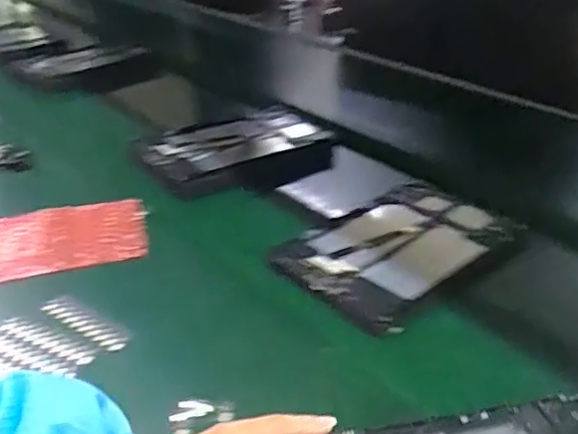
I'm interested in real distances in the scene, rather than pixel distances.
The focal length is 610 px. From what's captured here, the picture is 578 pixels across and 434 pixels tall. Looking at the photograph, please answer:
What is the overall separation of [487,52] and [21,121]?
41.19 inches

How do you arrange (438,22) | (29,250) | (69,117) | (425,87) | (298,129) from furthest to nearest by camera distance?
(438,22)
(425,87)
(69,117)
(298,129)
(29,250)

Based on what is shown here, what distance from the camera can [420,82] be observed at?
4.126 feet

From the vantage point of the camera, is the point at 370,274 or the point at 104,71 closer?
the point at 370,274

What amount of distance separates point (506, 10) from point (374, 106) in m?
0.409

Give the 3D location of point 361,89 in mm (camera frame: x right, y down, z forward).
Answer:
(151, -268, 1275)

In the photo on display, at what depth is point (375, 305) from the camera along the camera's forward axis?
0.533m

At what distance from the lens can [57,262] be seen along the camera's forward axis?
24.17 inches

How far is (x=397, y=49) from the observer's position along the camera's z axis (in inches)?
57.26

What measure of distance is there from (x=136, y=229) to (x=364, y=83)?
75.0cm

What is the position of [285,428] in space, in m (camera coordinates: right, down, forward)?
(-0.002, 0.123, 0.354)

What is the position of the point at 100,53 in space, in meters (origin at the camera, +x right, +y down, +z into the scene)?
(-0.413, -0.359, 1.334)

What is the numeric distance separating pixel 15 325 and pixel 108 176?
331 mm

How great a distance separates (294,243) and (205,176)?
18.8 cm

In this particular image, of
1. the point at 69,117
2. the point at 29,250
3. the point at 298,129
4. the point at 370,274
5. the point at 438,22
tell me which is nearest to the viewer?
the point at 370,274

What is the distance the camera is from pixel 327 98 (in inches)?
50.03

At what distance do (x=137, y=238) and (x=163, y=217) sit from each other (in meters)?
0.046

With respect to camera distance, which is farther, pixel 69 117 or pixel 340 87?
pixel 340 87

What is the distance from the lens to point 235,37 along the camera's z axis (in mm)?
1500

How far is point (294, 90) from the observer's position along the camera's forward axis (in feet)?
4.284

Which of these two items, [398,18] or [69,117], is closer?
[69,117]

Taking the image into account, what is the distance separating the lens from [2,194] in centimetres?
80.4

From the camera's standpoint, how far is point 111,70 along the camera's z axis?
122.9cm
